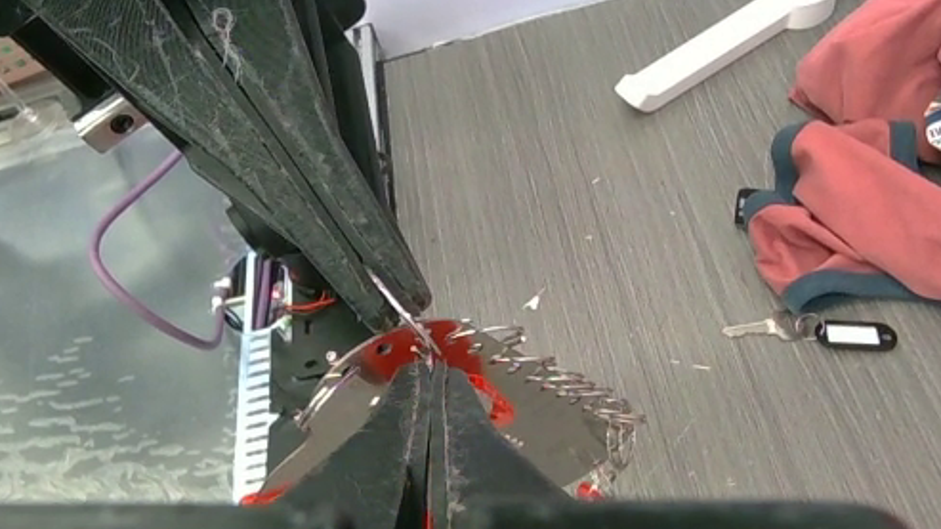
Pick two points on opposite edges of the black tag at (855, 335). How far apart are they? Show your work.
Actual size ≈ 4.9 cm
Edges: (814, 333), (896, 337)
Size in the image = sqrt((896 - 814)^2 + (337 - 333)^2) = 82 px
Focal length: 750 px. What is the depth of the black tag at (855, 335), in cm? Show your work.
Distance = focal length * actual size / size in the image = 750 * 4.9 / 82 = 44.8 cm
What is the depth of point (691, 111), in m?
0.62
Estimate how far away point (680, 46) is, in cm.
66.2
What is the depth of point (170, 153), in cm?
76.2
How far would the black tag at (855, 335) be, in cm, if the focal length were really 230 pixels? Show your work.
Distance = focal length * actual size / size in the image = 230 * 4.9 / 82 = 13.7 cm
